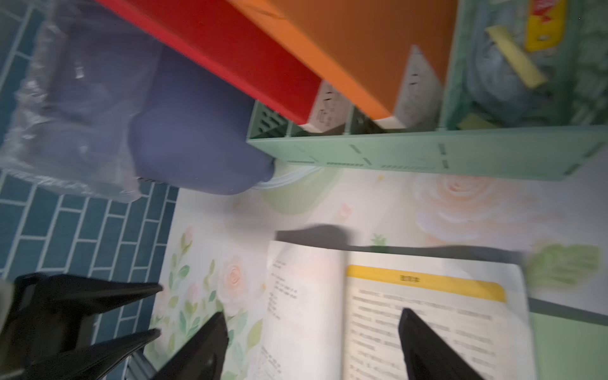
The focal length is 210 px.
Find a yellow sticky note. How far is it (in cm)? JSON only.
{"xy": [533, 78], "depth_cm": 19.4}
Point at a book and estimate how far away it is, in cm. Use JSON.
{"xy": [338, 296], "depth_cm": 26.6}
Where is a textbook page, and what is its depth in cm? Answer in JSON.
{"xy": [465, 296], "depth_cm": 20.0}
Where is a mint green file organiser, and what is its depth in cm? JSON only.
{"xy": [543, 153], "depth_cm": 14.8}
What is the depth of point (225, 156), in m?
0.302
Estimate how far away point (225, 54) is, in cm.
17.1
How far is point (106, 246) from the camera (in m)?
0.537
